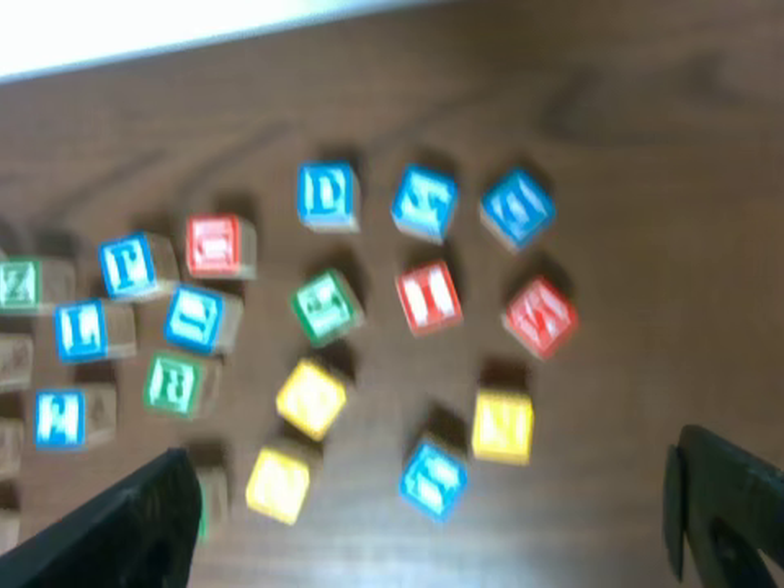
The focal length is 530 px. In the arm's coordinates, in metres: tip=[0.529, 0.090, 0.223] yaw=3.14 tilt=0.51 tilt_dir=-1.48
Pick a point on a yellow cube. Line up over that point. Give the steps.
Yellow cube: at (502, 435)
Spot straight below the gripper: (444, 379)
Error right in the picture ≈ 0.032 m
Error up in the picture ≈ -0.027 m
Picture right, in the arm's axes = (cos(yaw), sin(yaw)) = (cos(3.14), sin(3.14)) = (-1.000, 0.002)
Picture up, in the arm's axes = (-sin(yaw), cos(yaw)) = (-0.002, -1.000)
Move = error right × picture right + error up × picture up = 0.032 × (-1.000, 0.002) + (-0.027) × (-0.002, -1.000) = (-0.032, 0.027) m
Goal = tip + move = (0.529, 0.090) + (-0.032, 0.027) = (0.497, 0.117) m
Length of the move = √((-0.032)² + 0.027²) = 0.042 m
Already lined up (within 0.02 m)? 0.042 ≥ 0.02, so no
